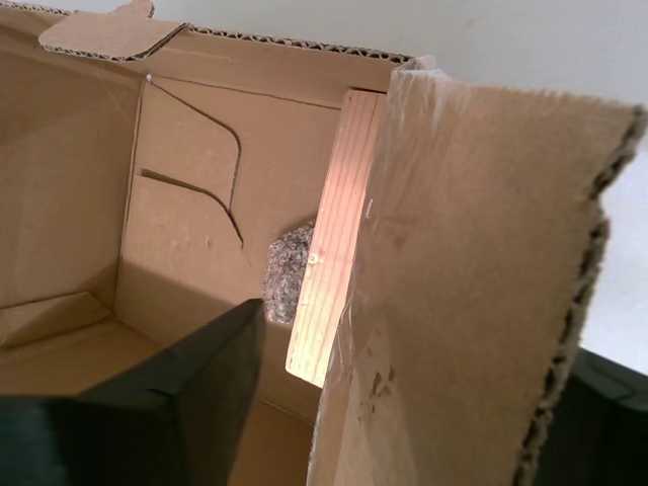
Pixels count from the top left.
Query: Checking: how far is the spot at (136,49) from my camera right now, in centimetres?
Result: About 12.9 centimetres.
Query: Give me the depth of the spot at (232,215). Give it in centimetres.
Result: About 26.3 centimetres.
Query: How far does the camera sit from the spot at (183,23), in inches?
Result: About 5.3 inches.
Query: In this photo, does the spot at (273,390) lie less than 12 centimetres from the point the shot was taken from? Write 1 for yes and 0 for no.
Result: 0
